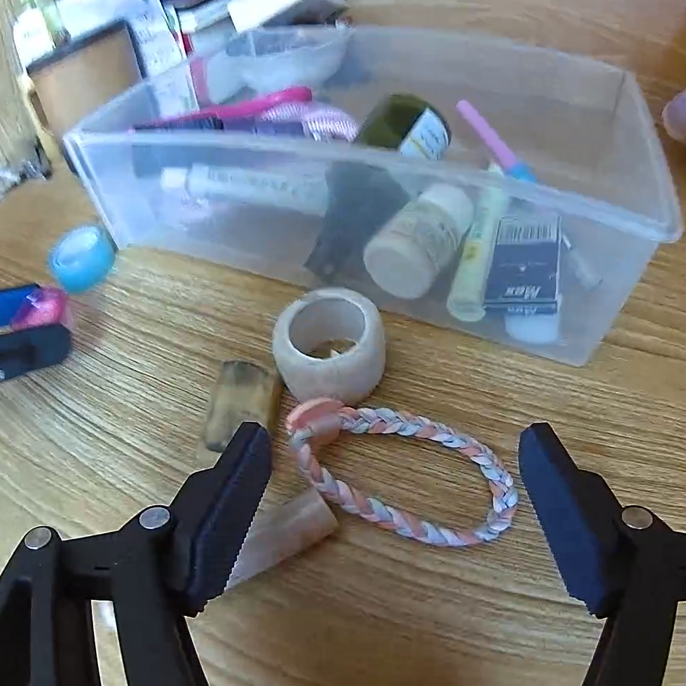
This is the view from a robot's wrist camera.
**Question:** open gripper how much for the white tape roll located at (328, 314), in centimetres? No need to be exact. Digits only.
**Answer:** 4

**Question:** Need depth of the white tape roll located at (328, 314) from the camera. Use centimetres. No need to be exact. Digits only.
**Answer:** 15

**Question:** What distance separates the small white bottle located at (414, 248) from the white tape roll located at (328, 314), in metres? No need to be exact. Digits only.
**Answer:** 0.04

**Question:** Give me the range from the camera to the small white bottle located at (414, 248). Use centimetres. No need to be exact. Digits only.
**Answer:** 14

